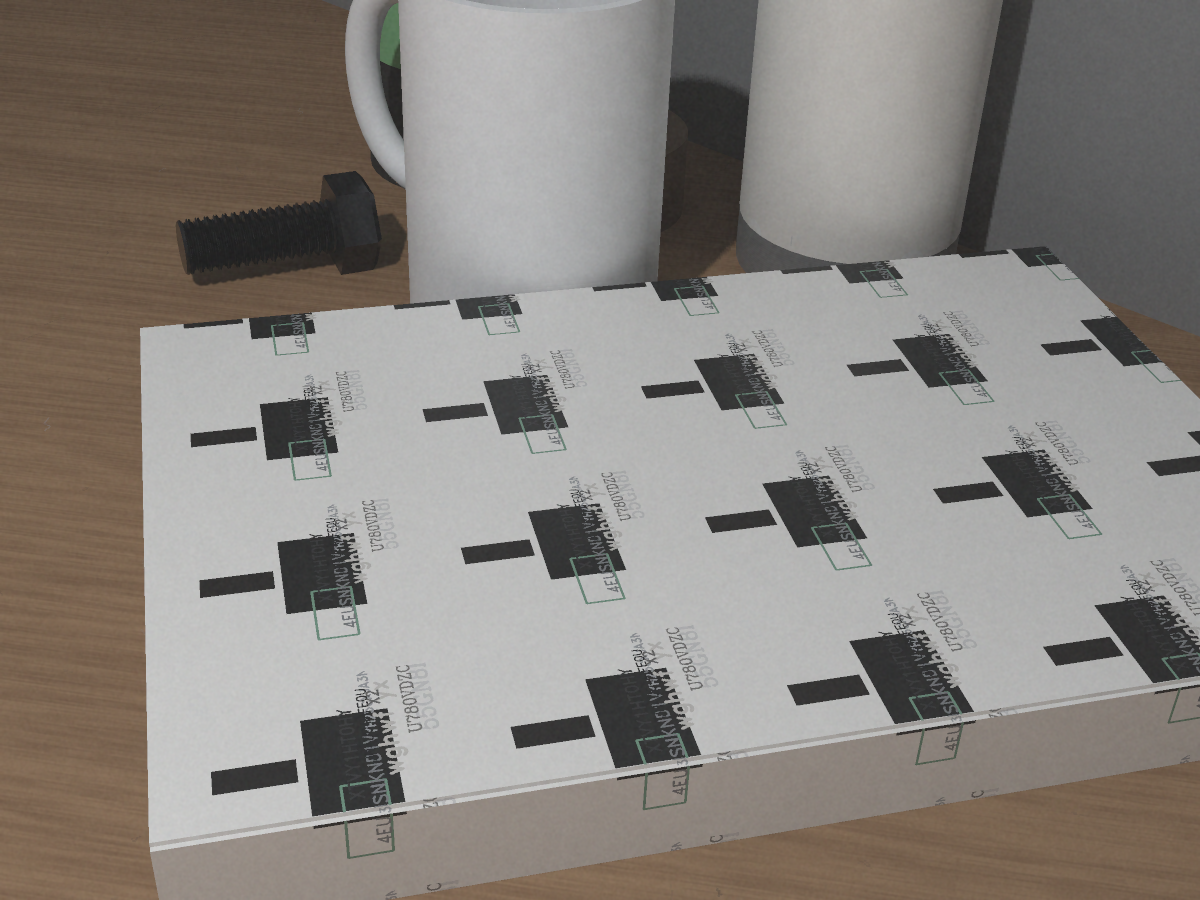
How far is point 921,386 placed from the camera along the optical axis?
375mm

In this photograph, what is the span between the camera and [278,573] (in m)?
0.31

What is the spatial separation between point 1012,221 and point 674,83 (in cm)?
13.1

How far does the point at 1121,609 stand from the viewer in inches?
12.22

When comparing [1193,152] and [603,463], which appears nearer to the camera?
[603,463]

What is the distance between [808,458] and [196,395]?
140mm

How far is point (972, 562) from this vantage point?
1.053 ft

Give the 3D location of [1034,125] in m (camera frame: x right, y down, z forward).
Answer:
(0.124, -0.093, 0.451)

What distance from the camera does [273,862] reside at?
26.2cm

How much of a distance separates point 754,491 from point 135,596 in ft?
0.44

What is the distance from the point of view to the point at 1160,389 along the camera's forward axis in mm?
378

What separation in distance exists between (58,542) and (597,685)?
0.453 ft

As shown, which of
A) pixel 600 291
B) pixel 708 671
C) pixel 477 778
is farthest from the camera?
pixel 600 291

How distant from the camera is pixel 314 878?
267mm

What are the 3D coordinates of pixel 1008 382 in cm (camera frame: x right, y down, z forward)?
(9.8, -1.6, 37.8)

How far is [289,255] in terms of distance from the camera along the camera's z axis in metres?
0.45

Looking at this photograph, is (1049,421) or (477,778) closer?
(477,778)
